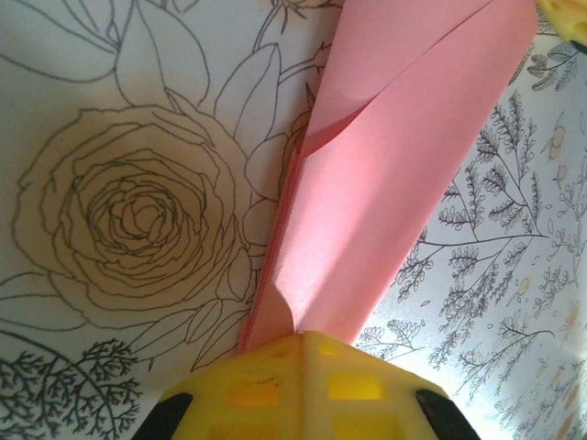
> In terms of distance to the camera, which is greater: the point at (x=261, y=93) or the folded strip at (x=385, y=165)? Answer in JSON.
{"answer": "folded strip at (x=385, y=165)"}
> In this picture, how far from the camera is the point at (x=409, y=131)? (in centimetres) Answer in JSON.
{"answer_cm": 9.2}
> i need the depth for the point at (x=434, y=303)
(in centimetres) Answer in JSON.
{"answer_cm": 12.8}
